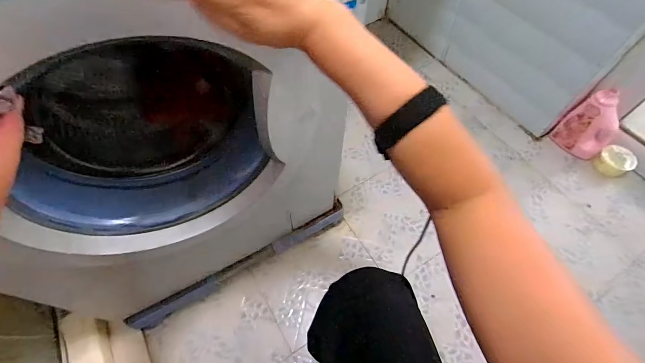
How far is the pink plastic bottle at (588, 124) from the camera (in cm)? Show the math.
Edge pixels: (557, 145), (618, 91)
Actual size ≈ 24.1 cm
Size in the image = √((618 − 557)² + (145 − 91)²) = 81 px
Focal length ≈ 320 px
Distance from the camera = focal length × actual size / size in the image = 320 × 24.1 / 81 = 95.2 cm
